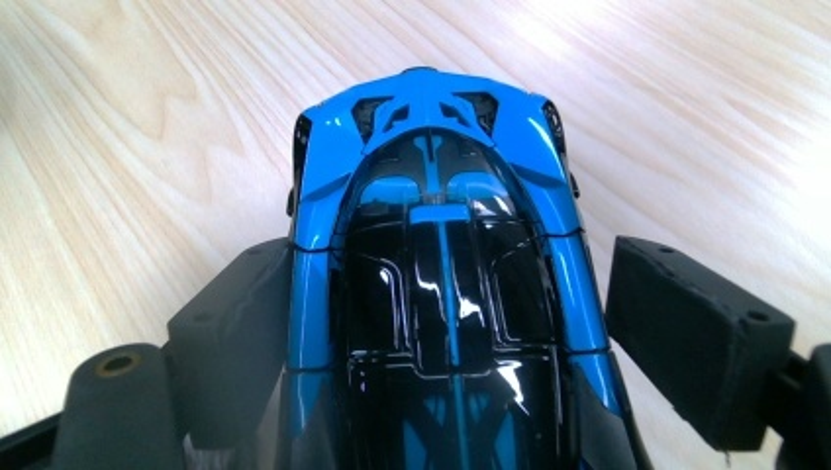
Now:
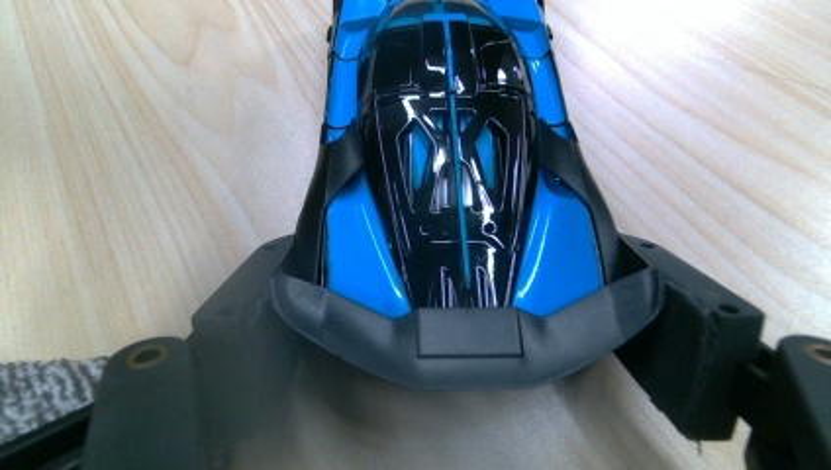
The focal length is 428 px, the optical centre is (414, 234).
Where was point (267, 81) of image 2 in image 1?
[233, 147]
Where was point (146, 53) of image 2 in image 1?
[121, 131]
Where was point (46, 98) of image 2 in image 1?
[43, 187]
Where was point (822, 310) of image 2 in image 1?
hidden
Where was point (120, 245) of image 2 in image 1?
[137, 314]
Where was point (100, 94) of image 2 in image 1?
[90, 177]
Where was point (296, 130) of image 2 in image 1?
[265, 192]
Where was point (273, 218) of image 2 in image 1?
hidden
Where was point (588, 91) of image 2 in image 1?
hidden
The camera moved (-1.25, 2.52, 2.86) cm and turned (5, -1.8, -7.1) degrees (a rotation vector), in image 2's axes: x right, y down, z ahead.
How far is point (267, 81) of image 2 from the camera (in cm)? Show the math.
Same point in image 1: (233, 147)
Lens distortion: small
Without the rotation = (233, 147) rotated by (-5, 1.8, 7.1) degrees = (261, 166)
Disparity in y = 166 − 81 = 85 px
Pixels from centre = 166 − 234 = -68 px
Depth = (focal length × move down − pixels from centre × move ahead) ÷ disparity = (428 × 2.52 − (-68) × 2.86) ÷ 85 = (1078.56 − (-194.48)) ÷ 85 = 1273.04 ÷ 85 = 15.0 cm
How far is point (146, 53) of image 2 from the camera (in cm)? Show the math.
Same point in image 1: (121, 131)
Lens distortion: small
Without the rotation = (121, 131) rotated by (-5, 1.8, 7.1) degrees = (158, 138)
Disparity in y = 138 − 53 = 85 px
Pixels from centre = 138 − 234 = -96 px
Depth = (focal length × move down − pixels from centre × move ahead) ÷ disparity = (428 × 2.52 − (-96) × 2.86) ÷ 85 = (1078.56 − (-274.56)) ÷ 85 = 1353.12 ÷ 85 = 15.9 cm
